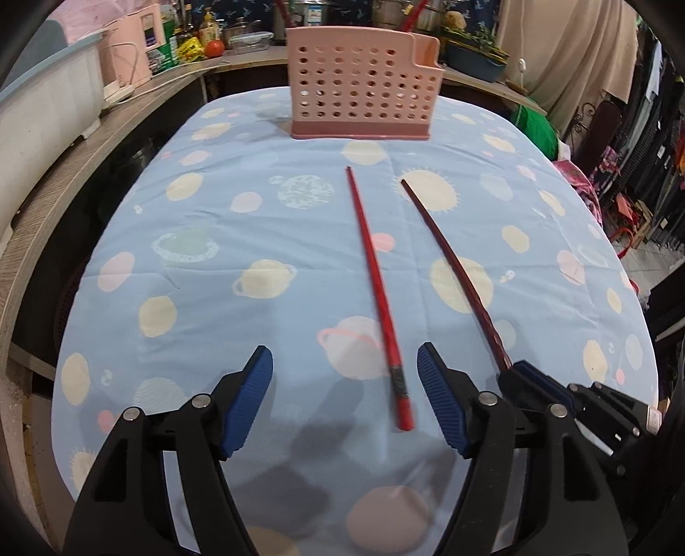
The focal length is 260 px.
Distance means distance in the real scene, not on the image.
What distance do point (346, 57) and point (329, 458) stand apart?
0.35 metres

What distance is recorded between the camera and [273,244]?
0.655 feet

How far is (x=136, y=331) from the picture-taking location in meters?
0.15

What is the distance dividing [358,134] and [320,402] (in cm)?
29.9

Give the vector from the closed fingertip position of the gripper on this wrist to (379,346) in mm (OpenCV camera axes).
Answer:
(22, 8, 29)

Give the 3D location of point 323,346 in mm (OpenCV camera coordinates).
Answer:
(-12, 43, 159)

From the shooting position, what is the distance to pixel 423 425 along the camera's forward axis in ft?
0.44

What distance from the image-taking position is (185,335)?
154 millimetres

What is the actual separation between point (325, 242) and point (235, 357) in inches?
4.24

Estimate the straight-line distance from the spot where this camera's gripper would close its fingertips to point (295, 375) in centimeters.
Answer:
4.1

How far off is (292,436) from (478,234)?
0.727 ft

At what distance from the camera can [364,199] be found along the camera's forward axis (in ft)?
0.76

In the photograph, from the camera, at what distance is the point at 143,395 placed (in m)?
0.13

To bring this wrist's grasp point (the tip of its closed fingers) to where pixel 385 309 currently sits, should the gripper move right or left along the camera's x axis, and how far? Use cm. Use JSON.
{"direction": "right", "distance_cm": 2.8}

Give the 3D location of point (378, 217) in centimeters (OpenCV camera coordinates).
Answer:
(3.0, -5.2, 22.1)

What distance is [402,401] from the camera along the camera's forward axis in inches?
5.44

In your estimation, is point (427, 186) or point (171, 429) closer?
point (171, 429)

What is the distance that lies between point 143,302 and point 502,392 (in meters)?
0.27

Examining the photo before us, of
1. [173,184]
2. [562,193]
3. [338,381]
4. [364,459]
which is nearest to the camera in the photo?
[364,459]

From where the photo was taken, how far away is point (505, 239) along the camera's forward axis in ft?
0.71

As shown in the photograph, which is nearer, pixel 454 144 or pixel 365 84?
pixel 365 84

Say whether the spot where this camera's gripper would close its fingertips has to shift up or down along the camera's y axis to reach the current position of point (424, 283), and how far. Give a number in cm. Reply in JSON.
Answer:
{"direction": "up", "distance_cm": 3.0}

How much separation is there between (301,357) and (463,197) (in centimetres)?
22.0

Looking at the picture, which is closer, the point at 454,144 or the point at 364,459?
the point at 364,459

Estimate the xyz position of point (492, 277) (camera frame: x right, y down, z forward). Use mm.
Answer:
(123, 0, 193)

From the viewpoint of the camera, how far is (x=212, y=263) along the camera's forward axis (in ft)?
0.61

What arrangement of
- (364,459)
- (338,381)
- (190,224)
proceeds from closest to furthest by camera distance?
1. (364,459)
2. (338,381)
3. (190,224)
